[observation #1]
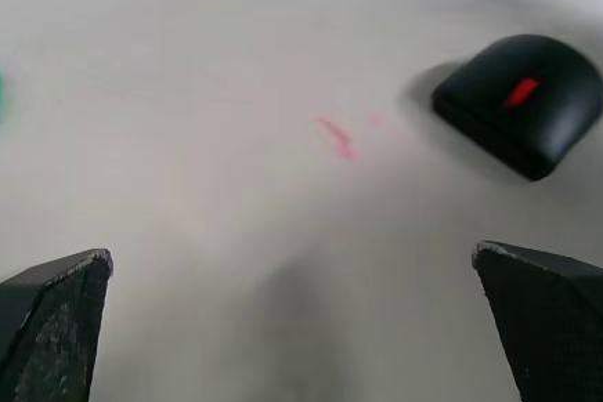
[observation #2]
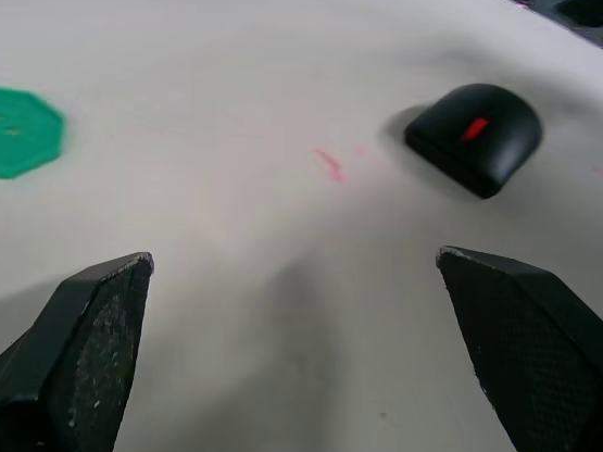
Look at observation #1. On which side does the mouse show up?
right
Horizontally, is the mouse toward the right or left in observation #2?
right
